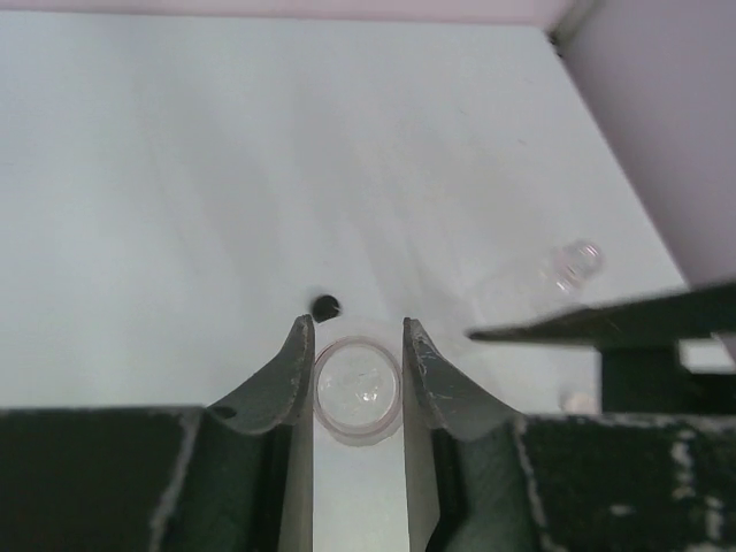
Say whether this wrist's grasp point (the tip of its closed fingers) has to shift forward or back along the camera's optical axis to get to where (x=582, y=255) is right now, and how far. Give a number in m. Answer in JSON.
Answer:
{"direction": "forward", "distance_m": 0.179}

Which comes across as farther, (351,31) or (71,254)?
(351,31)

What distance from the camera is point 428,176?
58.4cm

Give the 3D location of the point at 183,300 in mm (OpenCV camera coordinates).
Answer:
(-181, 20, 430)

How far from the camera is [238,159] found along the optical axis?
1.663 feet

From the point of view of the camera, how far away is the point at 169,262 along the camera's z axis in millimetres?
440

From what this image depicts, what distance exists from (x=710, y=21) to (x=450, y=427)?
834mm

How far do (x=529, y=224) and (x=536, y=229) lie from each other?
0.01m

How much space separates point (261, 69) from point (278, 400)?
1.881 ft

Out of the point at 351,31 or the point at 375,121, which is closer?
the point at 375,121

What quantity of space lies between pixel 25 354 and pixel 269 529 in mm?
414

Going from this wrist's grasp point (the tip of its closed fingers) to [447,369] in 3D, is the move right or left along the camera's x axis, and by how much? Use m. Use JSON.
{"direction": "right", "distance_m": 0.019}

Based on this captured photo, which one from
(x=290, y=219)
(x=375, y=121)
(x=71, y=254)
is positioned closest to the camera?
(x=71, y=254)

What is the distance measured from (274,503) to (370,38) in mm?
700

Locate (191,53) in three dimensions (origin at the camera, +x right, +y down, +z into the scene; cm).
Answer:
(-22.0, -27.5, 54.1)

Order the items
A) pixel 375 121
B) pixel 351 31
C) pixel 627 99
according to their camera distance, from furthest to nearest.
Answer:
pixel 627 99, pixel 351 31, pixel 375 121

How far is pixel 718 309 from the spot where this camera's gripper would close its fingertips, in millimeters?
135

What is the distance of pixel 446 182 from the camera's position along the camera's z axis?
23.22 inches

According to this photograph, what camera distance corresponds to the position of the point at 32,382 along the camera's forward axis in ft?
1.21

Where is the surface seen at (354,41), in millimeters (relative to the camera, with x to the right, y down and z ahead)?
(-25, -338, 636)

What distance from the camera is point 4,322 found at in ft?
1.24

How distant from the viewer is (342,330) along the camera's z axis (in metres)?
0.47

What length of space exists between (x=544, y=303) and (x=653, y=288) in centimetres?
37.7

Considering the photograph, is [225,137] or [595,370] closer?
[225,137]

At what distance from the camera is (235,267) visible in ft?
1.50

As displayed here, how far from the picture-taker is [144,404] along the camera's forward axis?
1.268ft

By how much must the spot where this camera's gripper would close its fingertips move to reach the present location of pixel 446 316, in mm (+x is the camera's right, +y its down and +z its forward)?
(87, 25, 364)
